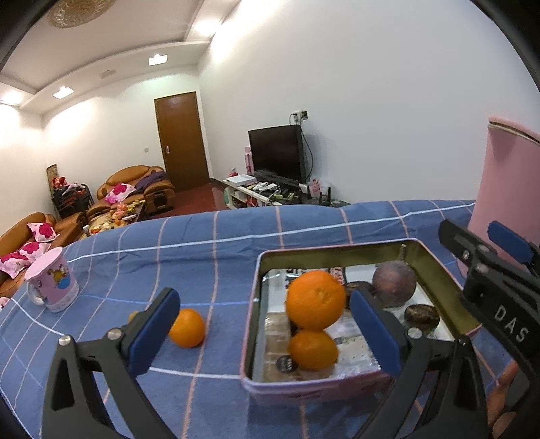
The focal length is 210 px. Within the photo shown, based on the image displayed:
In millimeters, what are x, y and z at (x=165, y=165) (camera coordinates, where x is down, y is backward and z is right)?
(-1317, -3720, -1992)

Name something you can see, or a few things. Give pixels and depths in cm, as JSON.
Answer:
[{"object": "blue checked counter", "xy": [202, 250], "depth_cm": 27.1}, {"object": "tin tray", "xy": [337, 254], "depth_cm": 22.7}]

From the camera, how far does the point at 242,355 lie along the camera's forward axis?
0.387ft

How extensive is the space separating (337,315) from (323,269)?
105 mm

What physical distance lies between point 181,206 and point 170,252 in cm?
322.6

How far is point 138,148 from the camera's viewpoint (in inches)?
129.68

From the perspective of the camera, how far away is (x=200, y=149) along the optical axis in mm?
4001

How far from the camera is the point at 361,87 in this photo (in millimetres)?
899

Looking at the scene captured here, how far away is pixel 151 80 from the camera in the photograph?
290.0 centimetres

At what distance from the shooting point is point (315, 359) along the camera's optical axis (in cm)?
13.0

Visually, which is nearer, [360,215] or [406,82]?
[360,215]

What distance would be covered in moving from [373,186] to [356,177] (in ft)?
0.458

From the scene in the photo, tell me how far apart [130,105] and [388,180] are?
4.426m

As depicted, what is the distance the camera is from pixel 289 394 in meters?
0.099

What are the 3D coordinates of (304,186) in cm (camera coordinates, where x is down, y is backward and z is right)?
(-30.9, -140.2, 28.0)

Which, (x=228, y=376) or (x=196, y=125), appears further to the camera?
(x=196, y=125)

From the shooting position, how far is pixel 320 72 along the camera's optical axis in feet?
3.600

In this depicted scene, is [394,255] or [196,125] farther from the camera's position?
[196,125]
